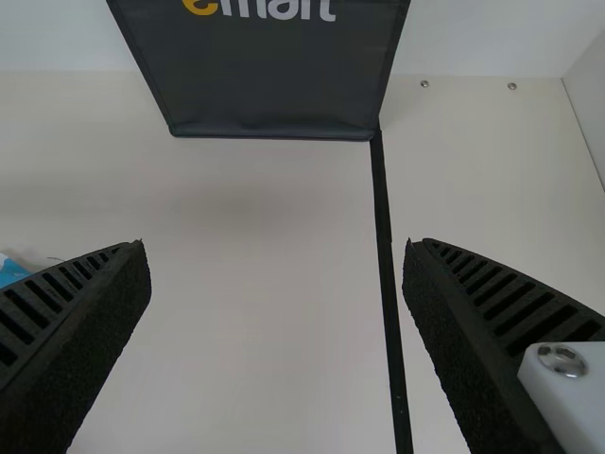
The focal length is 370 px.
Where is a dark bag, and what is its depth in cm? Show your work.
Position in the image: (274, 85)
Edge pixels: (141, 70), (389, 70)
Span in the image = 389 - 141 = 248 px
Real span ≈ 29.4 cm
Depth = focal length * real span / span in the image = 370 * 29.4 / 248 = 43.9 cm
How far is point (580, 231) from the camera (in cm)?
49.2
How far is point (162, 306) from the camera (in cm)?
43.4
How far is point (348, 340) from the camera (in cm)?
42.4
